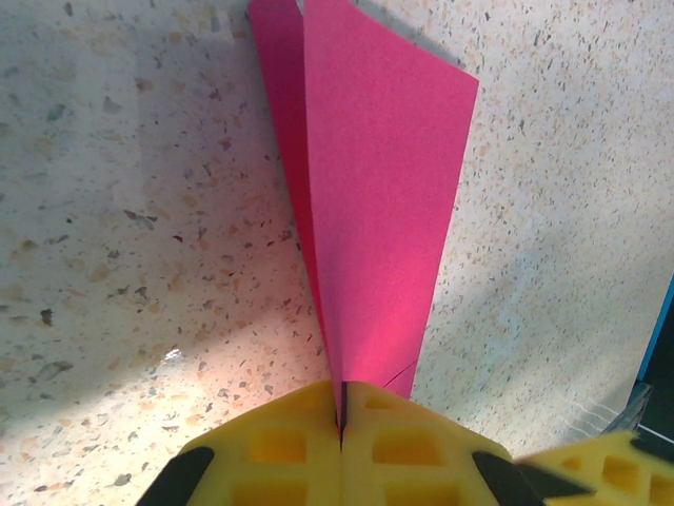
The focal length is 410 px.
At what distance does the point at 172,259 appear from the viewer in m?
0.09

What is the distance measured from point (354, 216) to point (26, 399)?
0.09 metres

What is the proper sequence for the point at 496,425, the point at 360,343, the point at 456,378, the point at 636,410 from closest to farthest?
the point at 360,343, the point at 456,378, the point at 496,425, the point at 636,410

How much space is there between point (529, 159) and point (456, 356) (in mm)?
94

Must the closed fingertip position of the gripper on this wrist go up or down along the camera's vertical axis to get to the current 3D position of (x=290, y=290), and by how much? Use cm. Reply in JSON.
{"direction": "up", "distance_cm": 2.3}

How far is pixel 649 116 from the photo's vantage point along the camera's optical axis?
0.851 ft

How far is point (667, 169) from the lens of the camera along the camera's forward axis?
0.32 m

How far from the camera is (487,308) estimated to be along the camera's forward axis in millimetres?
195

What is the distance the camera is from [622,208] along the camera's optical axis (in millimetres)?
278

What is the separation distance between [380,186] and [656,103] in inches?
9.84

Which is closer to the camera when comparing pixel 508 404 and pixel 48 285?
pixel 48 285

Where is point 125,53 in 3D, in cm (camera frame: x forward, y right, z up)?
(7.6, -4.0, 3.7)

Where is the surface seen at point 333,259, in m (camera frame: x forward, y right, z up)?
(0.114, -0.001, -0.002)

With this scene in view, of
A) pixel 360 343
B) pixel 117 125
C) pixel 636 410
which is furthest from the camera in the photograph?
pixel 636 410

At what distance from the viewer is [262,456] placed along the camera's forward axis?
2.80 inches

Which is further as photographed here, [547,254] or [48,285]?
[547,254]

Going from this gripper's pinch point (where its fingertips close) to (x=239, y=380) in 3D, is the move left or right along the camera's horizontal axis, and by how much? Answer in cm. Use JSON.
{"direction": "left", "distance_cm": 2.9}

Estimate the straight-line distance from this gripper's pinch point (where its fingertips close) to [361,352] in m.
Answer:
0.04

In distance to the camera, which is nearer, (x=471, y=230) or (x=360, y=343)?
(x=360, y=343)

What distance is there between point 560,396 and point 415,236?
0.826ft

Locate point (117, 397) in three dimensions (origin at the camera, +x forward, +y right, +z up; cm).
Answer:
(9.4, -5.1, -3.4)

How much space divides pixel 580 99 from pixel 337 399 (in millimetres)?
195

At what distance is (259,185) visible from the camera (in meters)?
0.10

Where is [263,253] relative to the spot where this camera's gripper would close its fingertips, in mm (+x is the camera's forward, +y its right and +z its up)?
(15, -20, 34)

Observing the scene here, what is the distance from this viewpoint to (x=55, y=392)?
85 millimetres

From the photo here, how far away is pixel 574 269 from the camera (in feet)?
0.83

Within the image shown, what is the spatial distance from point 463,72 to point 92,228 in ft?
0.39
